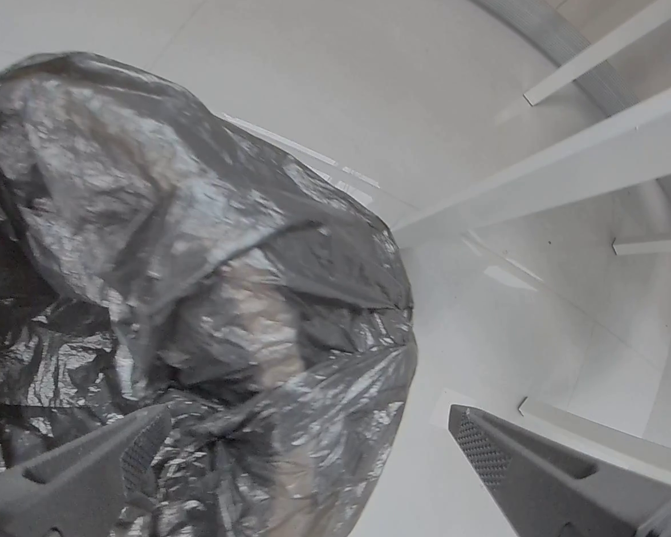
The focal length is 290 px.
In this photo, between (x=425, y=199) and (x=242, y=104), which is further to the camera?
(x=425, y=199)

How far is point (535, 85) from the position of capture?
42.8 centimetres

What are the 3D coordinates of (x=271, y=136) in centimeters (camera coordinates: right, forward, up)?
(-7.3, 32.3, 15.6)

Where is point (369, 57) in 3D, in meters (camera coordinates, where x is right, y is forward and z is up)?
(0.053, 0.352, 0.288)

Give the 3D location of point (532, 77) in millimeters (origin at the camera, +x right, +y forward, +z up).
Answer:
(367, 428, 342)

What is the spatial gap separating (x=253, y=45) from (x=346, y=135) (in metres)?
0.174

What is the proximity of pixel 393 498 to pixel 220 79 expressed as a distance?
591 mm

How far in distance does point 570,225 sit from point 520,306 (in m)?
0.185

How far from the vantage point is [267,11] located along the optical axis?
32.0 centimetres

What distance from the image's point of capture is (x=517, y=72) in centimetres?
41.9

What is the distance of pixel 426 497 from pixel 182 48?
69.9cm

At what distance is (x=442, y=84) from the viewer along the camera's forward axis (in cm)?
37.8

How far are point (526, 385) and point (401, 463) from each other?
0.227 m

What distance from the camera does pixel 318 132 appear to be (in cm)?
33.2

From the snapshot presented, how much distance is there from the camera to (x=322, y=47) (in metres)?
0.337

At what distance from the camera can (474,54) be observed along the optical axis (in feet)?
1.304

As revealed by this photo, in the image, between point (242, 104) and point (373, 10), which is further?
point (373, 10)

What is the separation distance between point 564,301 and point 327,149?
44.0 cm

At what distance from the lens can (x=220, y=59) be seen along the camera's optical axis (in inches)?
12.00

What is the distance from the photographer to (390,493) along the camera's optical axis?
13.43 inches
